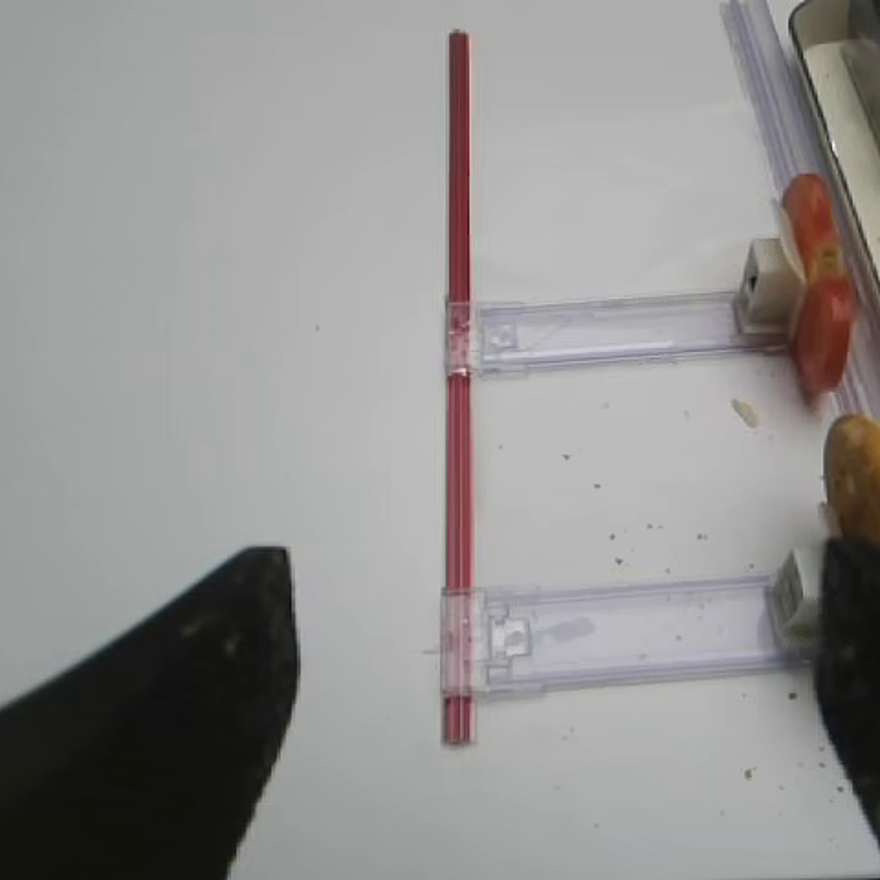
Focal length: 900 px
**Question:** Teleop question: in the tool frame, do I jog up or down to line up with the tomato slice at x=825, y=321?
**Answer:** Down

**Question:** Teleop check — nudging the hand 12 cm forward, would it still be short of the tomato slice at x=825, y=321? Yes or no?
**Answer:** Yes

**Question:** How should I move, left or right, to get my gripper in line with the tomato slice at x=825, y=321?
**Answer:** Right

